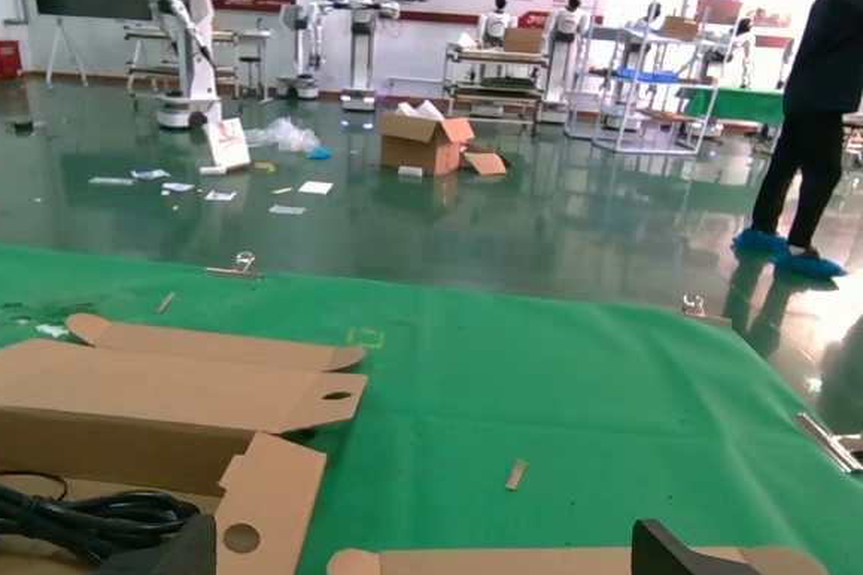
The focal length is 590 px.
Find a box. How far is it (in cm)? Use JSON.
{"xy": [424, 143], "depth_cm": 403.7}
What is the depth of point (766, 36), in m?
5.03
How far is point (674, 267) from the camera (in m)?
2.91
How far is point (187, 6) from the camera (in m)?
4.42
